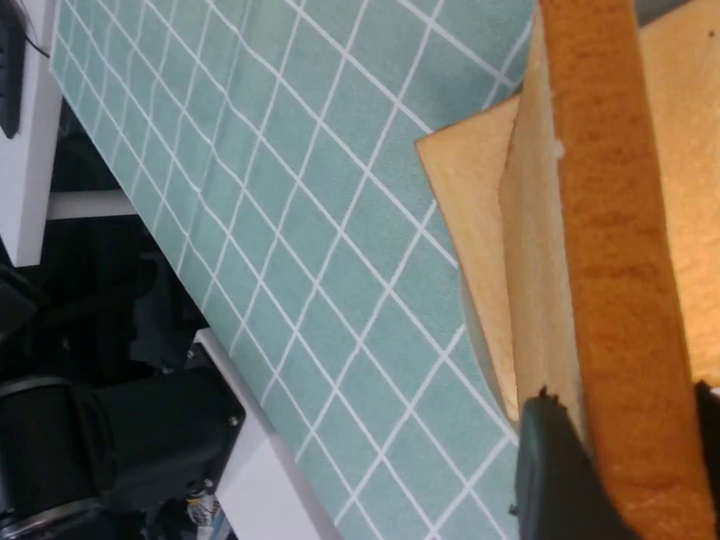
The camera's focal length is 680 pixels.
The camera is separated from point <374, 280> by 37.1 cm.
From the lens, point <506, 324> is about 24.9 cm away.
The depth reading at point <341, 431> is 40.7 cm.
